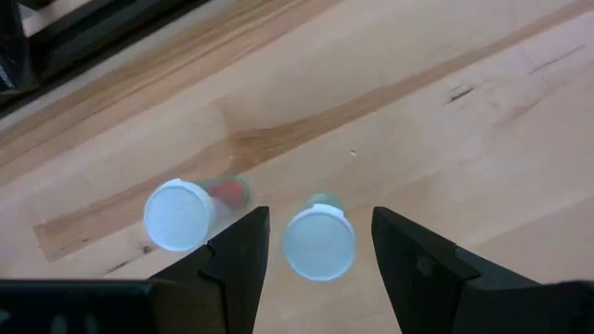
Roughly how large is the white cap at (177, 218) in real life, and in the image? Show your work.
Actual size ≈ 2.6 cm
Endpoints: (165, 249), (191, 183)
Size in pixels = sqrt((191 - 165)^2 + (249 - 183)^2) = 71 px
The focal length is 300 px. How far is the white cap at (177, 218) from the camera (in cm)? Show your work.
Distance from the camera = focal length * actual size / size in pixels = 300 * 2.6 / 71 = 11.0 cm
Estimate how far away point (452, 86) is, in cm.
15.2
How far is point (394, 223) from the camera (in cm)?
9.0
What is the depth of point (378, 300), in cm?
16.1
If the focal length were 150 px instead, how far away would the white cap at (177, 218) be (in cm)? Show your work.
Distance from the camera = focal length * actual size / size in pixels = 150 * 2.6 / 71 = 5.5 cm
